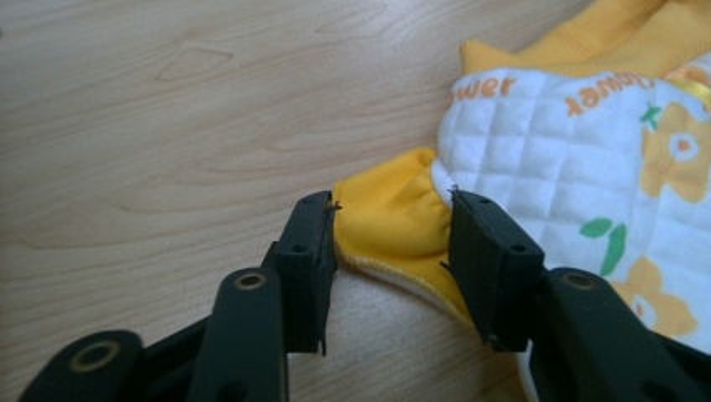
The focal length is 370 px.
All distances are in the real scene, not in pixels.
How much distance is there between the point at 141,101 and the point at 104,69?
2.5cm

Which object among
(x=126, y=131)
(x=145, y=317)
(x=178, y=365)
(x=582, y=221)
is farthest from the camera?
(x=126, y=131)

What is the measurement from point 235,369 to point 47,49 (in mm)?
175

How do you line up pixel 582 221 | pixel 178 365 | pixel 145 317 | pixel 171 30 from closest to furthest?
pixel 178 365 < pixel 582 221 < pixel 145 317 < pixel 171 30

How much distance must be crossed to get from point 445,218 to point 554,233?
26 mm

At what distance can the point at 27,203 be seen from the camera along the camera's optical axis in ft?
0.40

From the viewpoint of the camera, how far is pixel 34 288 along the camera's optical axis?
0.359 ft

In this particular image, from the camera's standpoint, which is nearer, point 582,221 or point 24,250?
point 582,221

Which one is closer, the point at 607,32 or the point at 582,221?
the point at 582,221

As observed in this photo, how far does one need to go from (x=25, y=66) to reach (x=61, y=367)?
15.3 cm

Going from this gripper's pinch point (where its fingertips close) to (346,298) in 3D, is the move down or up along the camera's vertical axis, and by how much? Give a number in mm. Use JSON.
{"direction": "down", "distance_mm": 22}

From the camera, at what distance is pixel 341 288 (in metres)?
0.11

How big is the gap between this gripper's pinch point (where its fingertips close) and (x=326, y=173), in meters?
0.03

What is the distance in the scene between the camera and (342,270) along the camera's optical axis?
103 mm

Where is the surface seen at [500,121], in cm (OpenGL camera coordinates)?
(3.8, 2.1, -9.4)

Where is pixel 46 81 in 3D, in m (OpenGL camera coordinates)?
(-0.123, 0.048, -0.144)

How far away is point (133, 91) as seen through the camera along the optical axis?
0.469 feet

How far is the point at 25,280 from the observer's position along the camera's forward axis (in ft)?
0.36

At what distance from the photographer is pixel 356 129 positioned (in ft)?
0.45

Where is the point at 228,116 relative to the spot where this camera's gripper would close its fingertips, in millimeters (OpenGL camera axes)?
(-58, 40, -25)

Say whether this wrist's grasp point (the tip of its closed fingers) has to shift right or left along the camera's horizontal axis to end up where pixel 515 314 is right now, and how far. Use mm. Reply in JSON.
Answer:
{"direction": "right", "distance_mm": 23}

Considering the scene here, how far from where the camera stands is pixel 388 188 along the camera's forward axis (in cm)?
10.2

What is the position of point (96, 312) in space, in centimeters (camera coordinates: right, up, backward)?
(-7.7, -3.3, -10.7)

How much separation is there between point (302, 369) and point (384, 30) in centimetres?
13.9

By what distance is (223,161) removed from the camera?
0.428 ft

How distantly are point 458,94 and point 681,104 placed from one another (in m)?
0.06

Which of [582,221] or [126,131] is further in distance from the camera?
[126,131]
